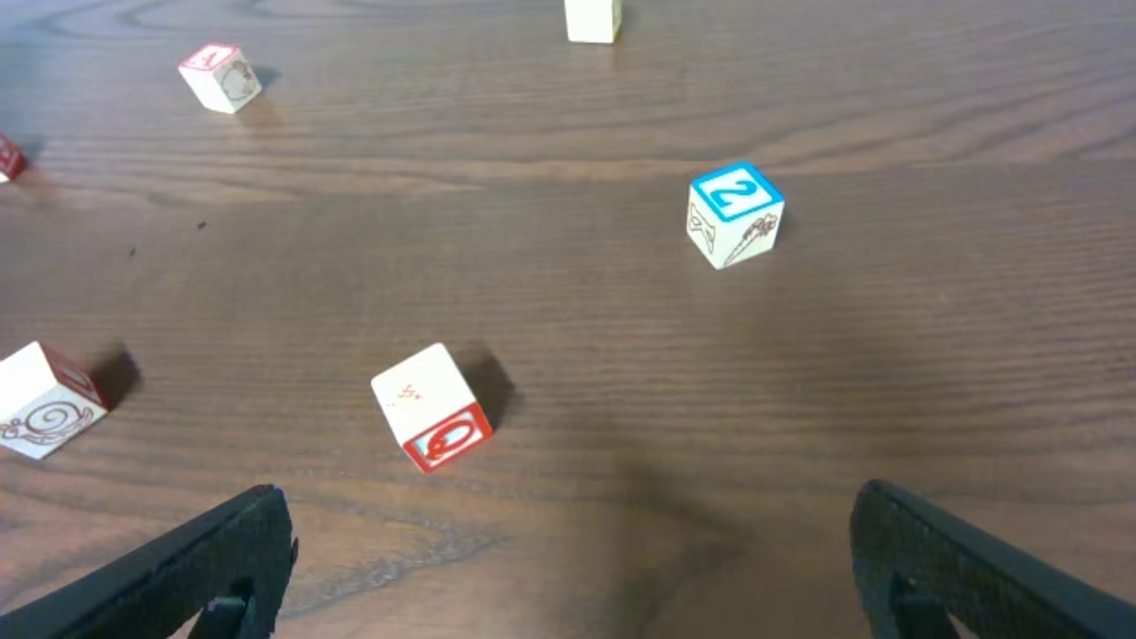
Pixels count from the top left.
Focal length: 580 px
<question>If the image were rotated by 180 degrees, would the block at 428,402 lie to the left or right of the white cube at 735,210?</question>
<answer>right</answer>
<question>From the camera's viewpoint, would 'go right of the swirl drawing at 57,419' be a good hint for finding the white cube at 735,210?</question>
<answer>yes</answer>
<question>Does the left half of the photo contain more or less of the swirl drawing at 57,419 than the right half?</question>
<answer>more</answer>
